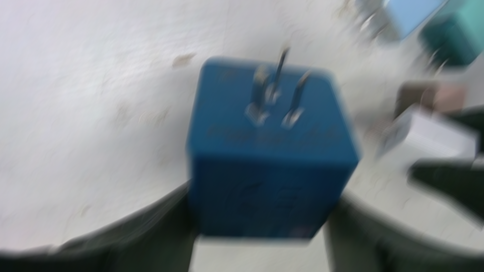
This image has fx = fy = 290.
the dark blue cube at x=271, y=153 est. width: 5.8 cm
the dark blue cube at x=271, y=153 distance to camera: 9.4 cm
